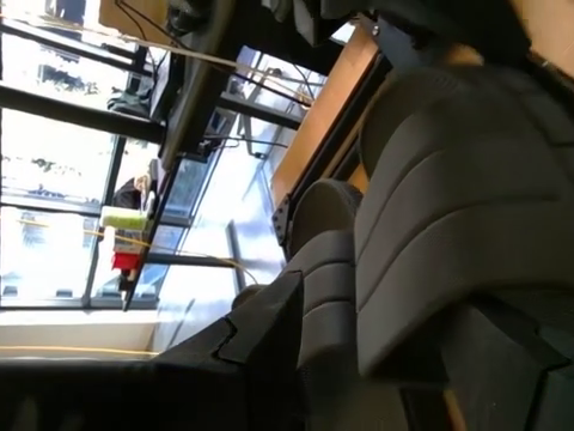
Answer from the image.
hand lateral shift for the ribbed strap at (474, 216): right 2.3 centimeters
